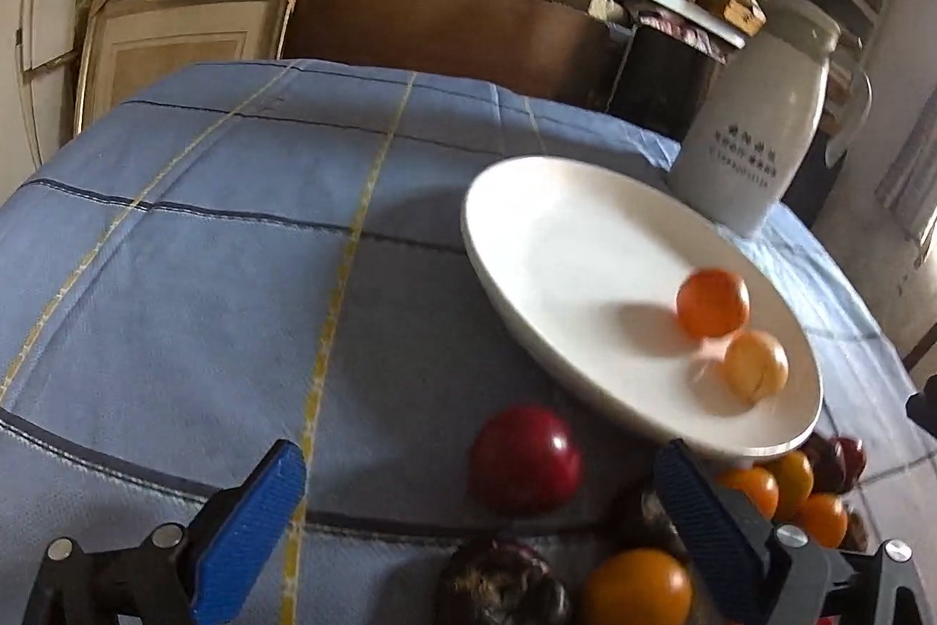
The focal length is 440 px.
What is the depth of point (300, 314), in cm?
19.5
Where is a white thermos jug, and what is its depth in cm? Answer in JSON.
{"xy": [752, 133], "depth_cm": 36.9}
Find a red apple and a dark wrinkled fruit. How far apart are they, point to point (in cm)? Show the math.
Red apple: pixel (522, 458), depth ≈ 13.6 cm
Dark wrinkled fruit: pixel (503, 608), depth ≈ 11.2 cm
Gap across the image ≈ 4.4 cm
Depth gap = 13.6 - 11.2 = 2.4 cm
Distance = sqrt(gap across the image^2 + depth gap^2) = sqrt(4.4^2 + 2.4^2) = 5.0 cm
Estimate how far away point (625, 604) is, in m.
0.11
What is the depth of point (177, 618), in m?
0.04
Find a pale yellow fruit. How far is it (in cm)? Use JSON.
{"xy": [755, 367], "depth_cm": 21.3}
